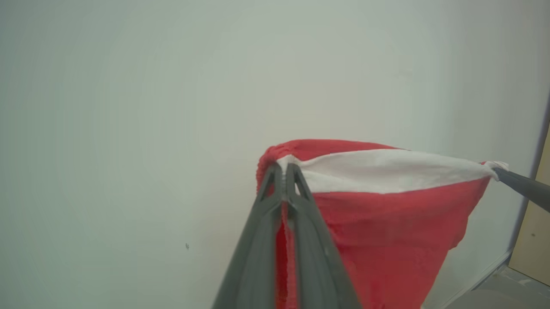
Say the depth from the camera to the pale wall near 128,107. Roughly 24 cm from the viewpoint.
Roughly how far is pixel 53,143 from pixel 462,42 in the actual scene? It comes to 79 cm.
